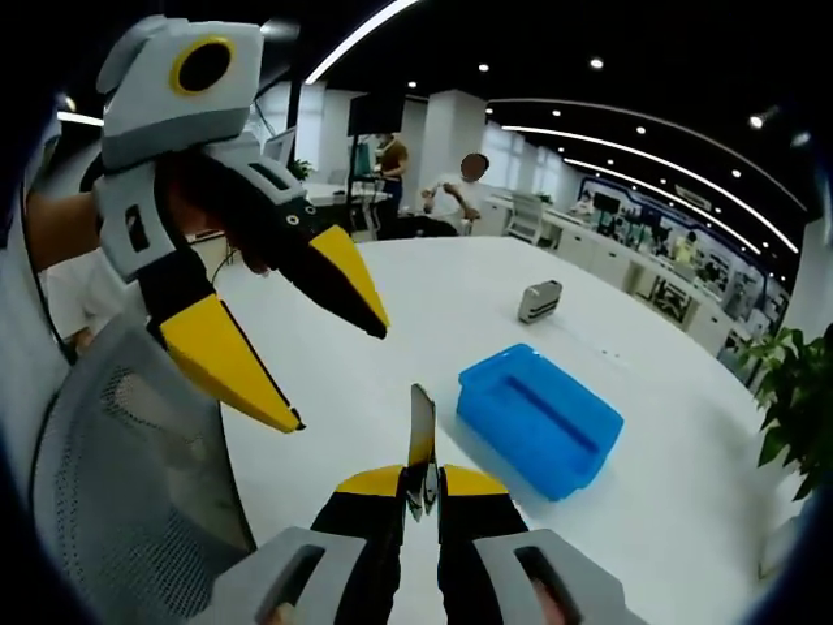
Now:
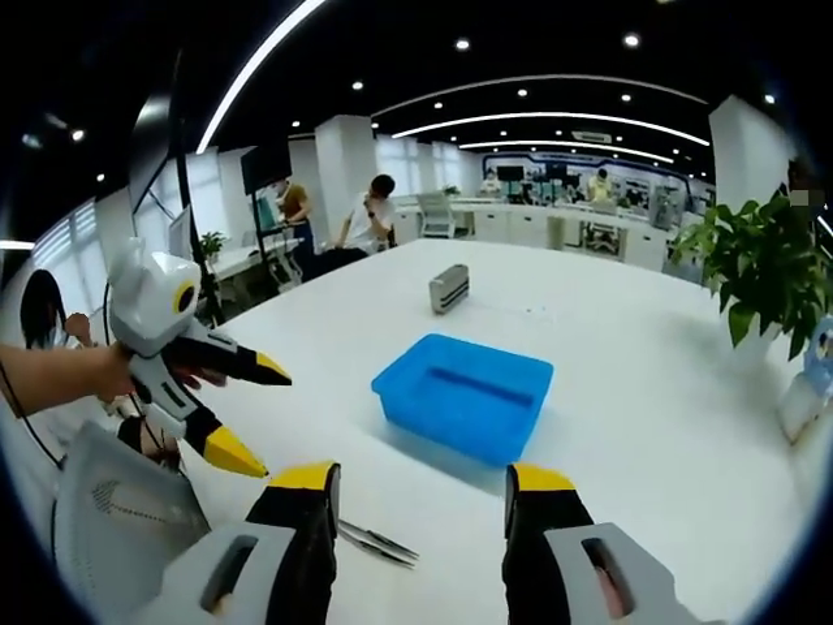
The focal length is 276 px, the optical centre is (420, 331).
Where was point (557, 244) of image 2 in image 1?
[631, 290]
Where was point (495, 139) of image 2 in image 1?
[600, 165]
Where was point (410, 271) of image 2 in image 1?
[504, 269]
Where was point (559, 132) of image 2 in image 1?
[663, 180]
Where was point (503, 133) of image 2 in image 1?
[609, 161]
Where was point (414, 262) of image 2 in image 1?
[510, 261]
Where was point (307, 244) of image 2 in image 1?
[394, 201]
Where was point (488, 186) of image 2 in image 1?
[581, 208]
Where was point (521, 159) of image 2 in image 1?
[619, 193]
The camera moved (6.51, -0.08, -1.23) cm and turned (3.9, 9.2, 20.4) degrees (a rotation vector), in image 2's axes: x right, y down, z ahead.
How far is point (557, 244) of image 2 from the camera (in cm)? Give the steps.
In image 1: (631, 290)
Lens distortion: too large to triangulate
Depth ≈ 262.8 cm
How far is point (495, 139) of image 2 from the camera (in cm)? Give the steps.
In image 1: (600, 165)
Lens distortion: too large to triangulate
Depth ≈ 488.1 cm
